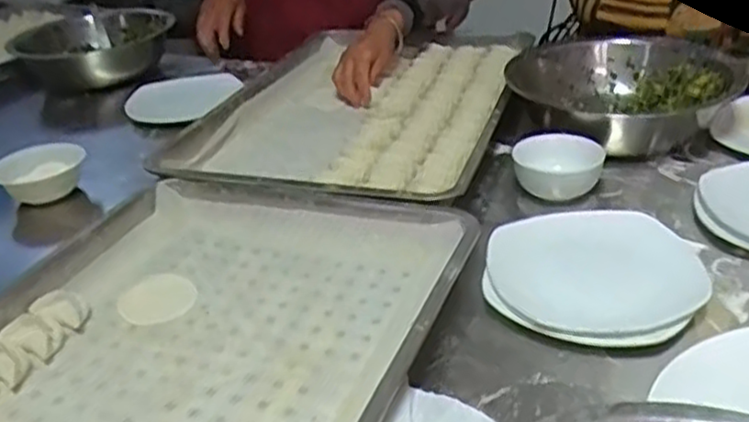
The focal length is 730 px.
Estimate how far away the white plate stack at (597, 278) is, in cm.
65.5
